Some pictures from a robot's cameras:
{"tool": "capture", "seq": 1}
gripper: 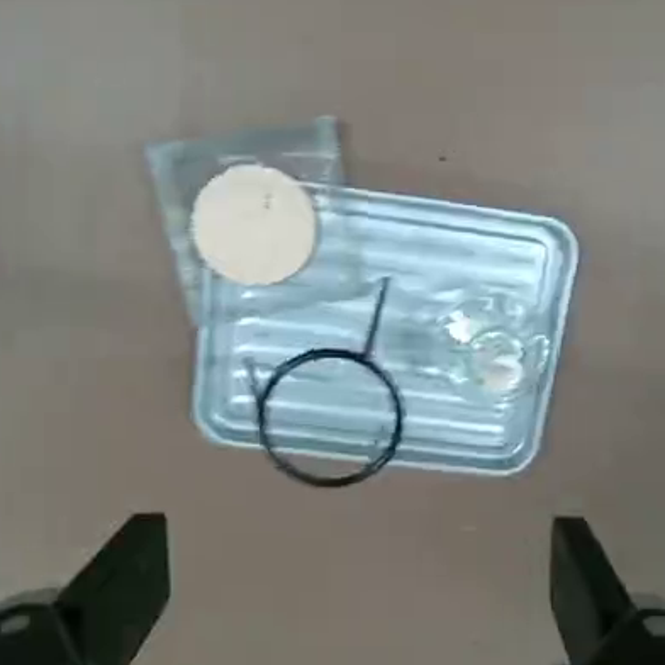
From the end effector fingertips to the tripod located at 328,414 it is 34.4 cm.
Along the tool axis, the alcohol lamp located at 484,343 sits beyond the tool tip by 33.6 cm.
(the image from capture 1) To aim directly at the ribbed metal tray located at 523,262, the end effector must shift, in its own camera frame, up.
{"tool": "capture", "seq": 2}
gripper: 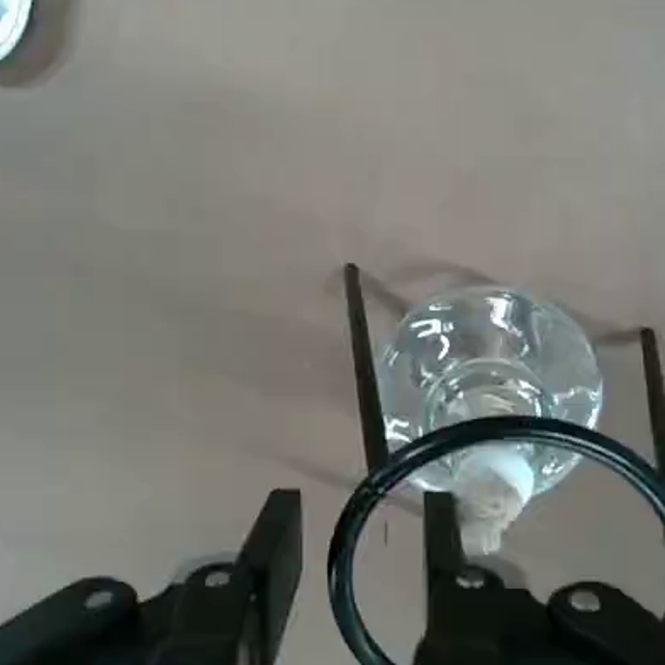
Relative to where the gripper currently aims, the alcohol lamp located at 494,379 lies 3.7 cm to the right and 2.4 cm up.
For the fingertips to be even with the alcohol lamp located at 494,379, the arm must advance 5.2 cm.
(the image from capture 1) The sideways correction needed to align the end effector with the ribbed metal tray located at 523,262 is 9.3 cm to the right.
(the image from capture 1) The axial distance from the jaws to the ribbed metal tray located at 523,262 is 33.2 cm.
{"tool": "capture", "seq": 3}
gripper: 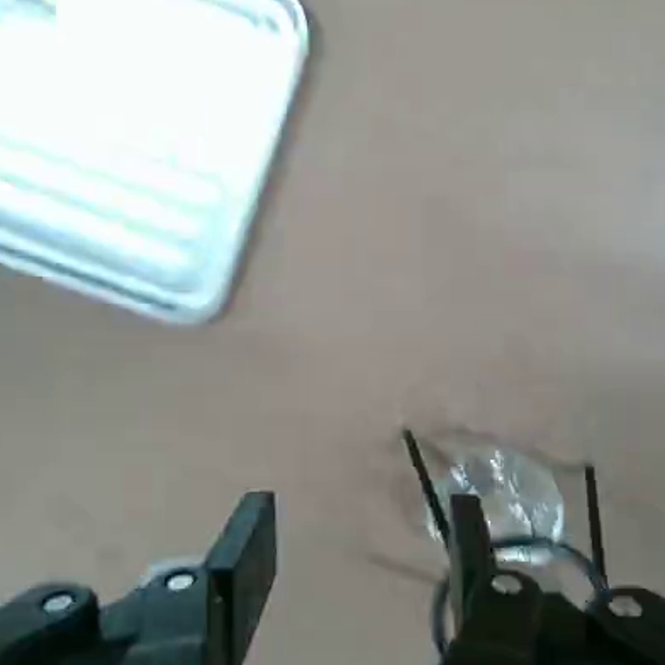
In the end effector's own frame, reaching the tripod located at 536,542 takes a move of 9.1 cm to the right, 12.5 cm down and 24.4 cm forward.
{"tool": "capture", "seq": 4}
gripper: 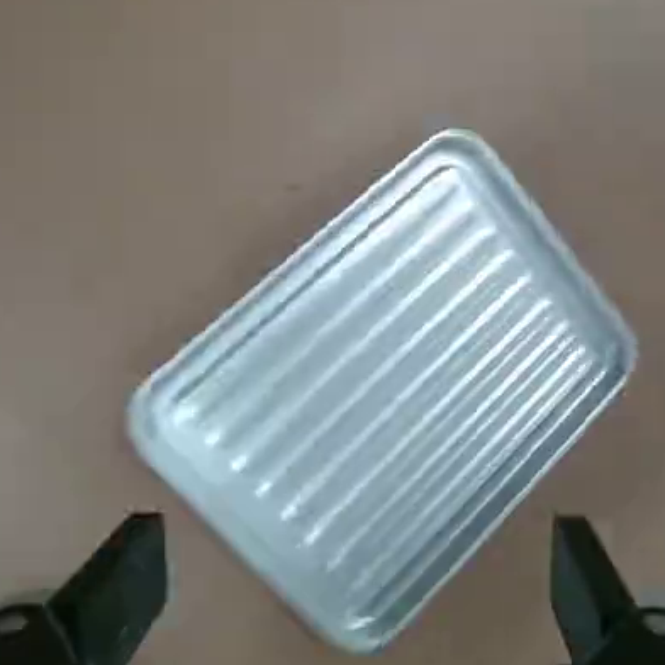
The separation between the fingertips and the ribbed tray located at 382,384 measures 22.9 cm.
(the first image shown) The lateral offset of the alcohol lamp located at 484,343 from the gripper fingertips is 6.6 cm to the right.
